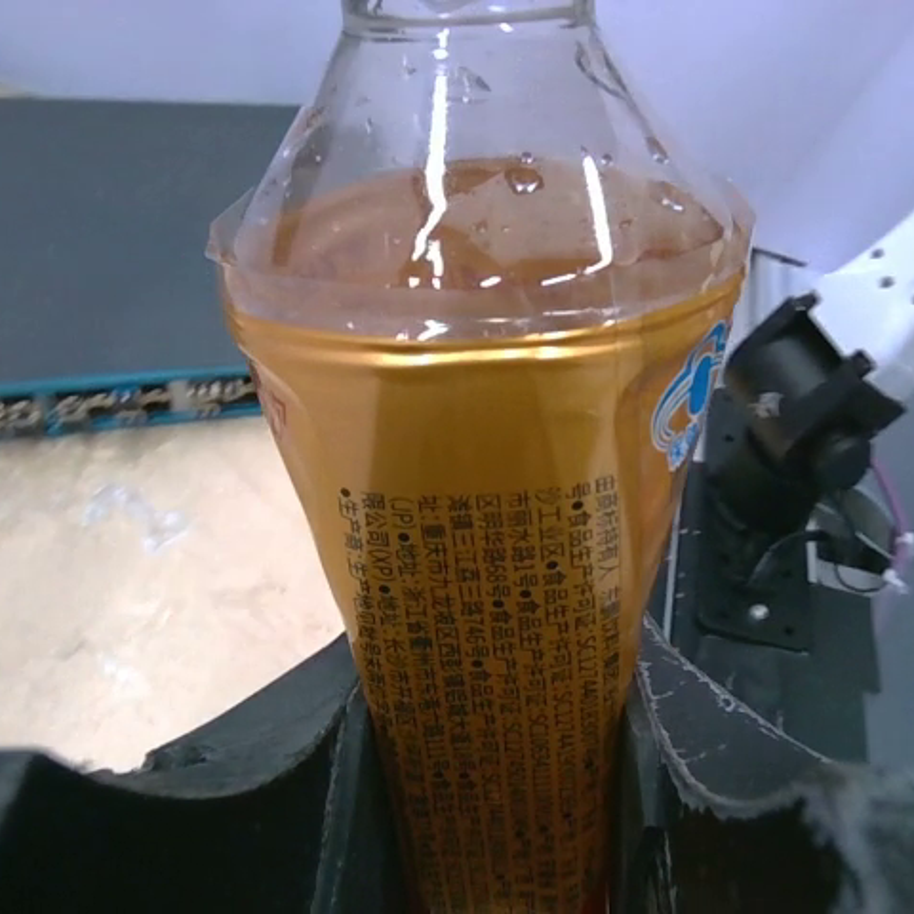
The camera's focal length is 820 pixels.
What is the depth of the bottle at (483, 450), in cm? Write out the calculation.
Physical span ≈ 4.5 cm
Edges: (260, 400), (678, 495)
Span in pixels = √((678 - 260)² + (495 - 400)²) = 429 px
Depth = focal length × physical span / span in pixels = 820 × 4.5 / 429 = 8.6 cm
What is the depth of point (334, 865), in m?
0.080
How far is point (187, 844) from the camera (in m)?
0.049
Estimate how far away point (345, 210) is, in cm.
7.8
